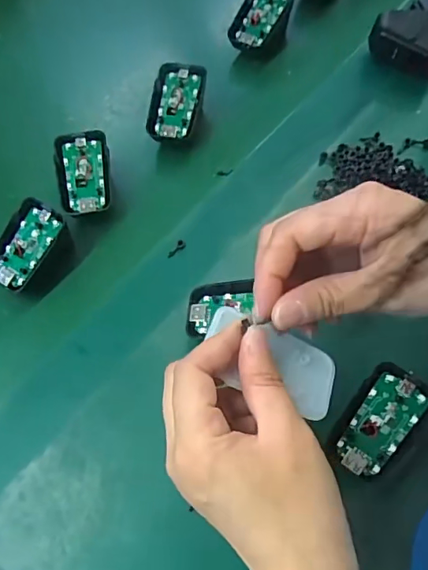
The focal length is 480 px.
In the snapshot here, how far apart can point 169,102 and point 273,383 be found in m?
0.31

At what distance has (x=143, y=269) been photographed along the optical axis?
38.2 cm

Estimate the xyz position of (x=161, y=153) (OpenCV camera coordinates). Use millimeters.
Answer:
(-49, -119, 456)

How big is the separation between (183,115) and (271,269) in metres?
0.26

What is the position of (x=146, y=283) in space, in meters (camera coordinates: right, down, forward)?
(-0.053, 0.001, 0.378)

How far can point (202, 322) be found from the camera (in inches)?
13.22

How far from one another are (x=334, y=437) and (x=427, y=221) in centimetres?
14.3

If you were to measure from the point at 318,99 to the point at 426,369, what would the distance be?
0.29 meters

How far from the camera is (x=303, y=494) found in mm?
184

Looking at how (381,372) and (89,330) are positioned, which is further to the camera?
(89,330)

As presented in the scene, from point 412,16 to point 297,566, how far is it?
0.47m

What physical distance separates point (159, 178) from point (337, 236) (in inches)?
9.59

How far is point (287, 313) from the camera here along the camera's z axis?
0.23m

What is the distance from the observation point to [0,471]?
30.3 cm

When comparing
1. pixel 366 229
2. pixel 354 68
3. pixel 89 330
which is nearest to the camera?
pixel 366 229

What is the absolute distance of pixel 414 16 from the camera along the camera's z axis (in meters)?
0.46

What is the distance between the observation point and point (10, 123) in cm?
65.1

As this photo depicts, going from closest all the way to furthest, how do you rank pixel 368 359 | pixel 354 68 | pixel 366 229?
pixel 366 229
pixel 368 359
pixel 354 68

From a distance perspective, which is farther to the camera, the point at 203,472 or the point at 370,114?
the point at 370,114

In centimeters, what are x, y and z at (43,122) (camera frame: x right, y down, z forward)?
(-24.0, -22.5, 69.7)

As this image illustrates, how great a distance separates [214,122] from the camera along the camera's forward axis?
469mm

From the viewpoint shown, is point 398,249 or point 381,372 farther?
point 381,372

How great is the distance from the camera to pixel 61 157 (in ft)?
1.33
